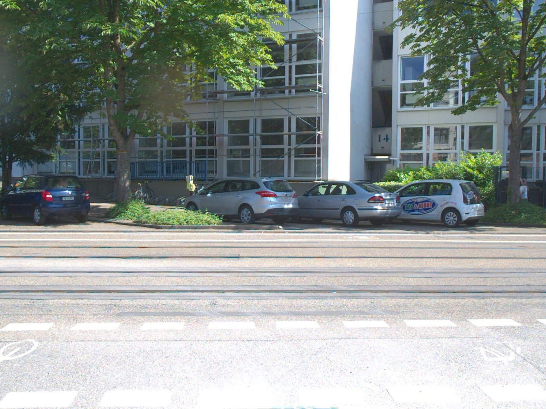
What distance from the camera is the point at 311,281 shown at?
26.0ft

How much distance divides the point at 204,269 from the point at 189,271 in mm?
278

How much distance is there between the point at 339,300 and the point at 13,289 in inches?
171

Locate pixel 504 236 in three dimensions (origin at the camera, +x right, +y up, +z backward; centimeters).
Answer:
(620, -82, -1483)

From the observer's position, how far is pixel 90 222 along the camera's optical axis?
17.9m

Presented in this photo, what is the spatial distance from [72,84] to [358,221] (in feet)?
41.4

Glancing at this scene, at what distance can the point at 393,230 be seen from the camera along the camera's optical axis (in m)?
16.0

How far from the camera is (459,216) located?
1721cm

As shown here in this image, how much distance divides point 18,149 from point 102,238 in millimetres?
10515

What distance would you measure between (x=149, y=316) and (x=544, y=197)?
21.7 metres

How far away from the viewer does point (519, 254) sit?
10859 millimetres

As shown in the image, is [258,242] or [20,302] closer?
[20,302]

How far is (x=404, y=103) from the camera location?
31.7 meters

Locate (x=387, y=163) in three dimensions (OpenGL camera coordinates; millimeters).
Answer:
(6671, 2305, -32109)

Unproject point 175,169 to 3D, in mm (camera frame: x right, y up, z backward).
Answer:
(-4778, 1650, -26932)

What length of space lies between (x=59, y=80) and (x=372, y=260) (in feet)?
49.7

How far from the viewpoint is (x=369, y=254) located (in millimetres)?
10748

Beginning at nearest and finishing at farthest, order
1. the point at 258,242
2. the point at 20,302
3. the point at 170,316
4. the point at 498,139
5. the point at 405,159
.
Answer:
the point at 170,316 < the point at 20,302 < the point at 258,242 < the point at 498,139 < the point at 405,159

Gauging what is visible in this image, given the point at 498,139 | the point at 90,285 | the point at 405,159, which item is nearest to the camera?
the point at 90,285

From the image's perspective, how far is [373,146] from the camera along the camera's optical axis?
32.4m

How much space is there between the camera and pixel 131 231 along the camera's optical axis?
51.0ft

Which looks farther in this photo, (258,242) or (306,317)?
(258,242)

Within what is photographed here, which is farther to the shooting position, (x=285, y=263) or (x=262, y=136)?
(x=262, y=136)
